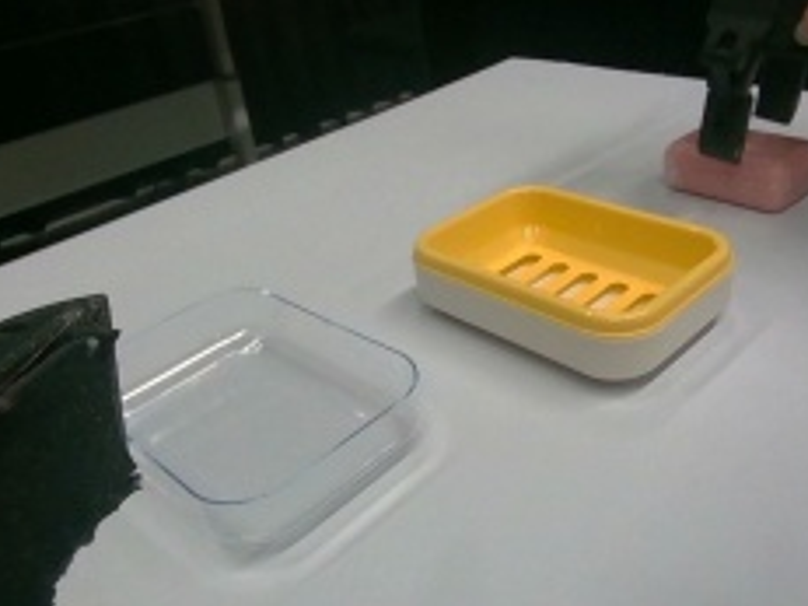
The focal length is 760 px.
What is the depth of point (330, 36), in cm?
218.0
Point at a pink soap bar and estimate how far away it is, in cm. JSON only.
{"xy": [771, 180], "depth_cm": 41.5}
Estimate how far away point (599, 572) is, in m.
0.235
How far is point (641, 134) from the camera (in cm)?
55.2
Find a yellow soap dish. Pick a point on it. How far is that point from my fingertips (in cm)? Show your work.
Where the fingertips would meet: pixel (488, 352), depth ≈ 11.4 cm
Yellow soap dish: pixel (589, 278), depth ≈ 36.9 cm
Forward = object depth − fingertip depth = 36.9 − 11.4 = 25.5 cm
Right of the fingertips ≈ 7.1 cm
Down from the fingertips ≈ -1.9 cm
Distance = √(forward² + right² + down²) = √(25.5² + 7.1² + (-1.9)²) = 26.5 cm
